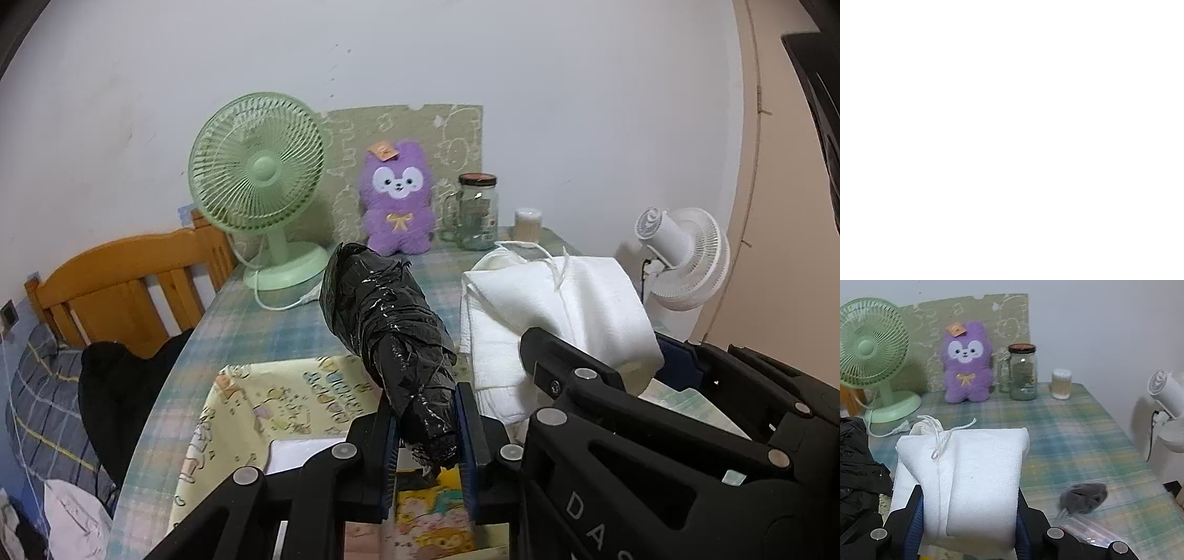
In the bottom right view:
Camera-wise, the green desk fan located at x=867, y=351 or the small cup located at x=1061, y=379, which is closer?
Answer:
It looks like the green desk fan is nearer.
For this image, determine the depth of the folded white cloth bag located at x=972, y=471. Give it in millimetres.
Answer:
97 mm or so.
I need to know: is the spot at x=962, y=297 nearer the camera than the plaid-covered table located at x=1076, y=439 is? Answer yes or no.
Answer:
No
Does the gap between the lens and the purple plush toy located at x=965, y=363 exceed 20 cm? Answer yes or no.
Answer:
Yes
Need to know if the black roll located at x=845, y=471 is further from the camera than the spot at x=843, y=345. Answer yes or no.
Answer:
No
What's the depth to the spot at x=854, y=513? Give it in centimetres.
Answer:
Approximately 9.2 cm.
